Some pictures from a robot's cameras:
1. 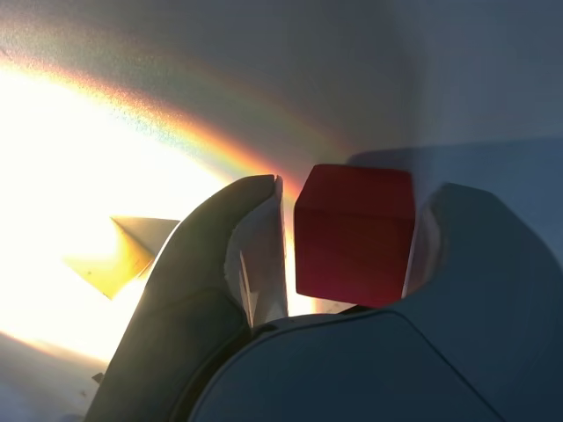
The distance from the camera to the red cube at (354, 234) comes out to 10.9 cm.
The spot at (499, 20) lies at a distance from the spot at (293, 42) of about 6.6 cm.
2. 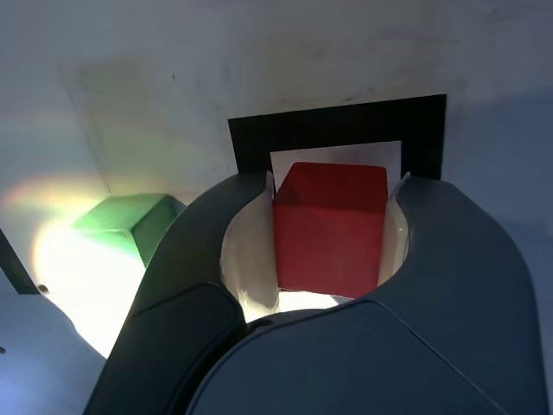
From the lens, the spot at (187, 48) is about 14.9 cm away.
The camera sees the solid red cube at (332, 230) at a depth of 11.0 cm.
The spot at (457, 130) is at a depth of 14.6 cm.
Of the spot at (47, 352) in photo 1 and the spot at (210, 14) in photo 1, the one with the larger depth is the spot at (47, 352) in photo 1.
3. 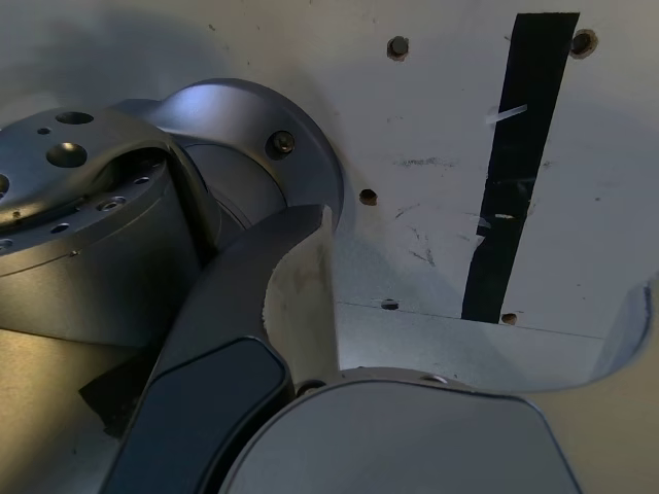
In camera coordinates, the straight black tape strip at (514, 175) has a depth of 17.5 cm.
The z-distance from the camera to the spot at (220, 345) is 7.4 cm.
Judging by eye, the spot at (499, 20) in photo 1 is 10.6 cm from the camera.
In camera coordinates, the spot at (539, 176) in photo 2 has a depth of 15.0 cm.
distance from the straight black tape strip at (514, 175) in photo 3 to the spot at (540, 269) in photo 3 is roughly 5.4 cm
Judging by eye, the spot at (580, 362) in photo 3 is 22.7 cm from the camera.
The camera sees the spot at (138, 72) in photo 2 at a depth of 15.7 cm.
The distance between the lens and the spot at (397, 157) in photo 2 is 15.6 cm.
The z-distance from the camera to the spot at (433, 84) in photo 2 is 13.9 cm.
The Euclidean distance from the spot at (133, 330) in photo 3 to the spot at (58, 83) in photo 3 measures 17.2 cm.
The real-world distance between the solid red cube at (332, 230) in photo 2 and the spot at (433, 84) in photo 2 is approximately 8.1 cm.
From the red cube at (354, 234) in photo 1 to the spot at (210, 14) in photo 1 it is 9.7 cm.
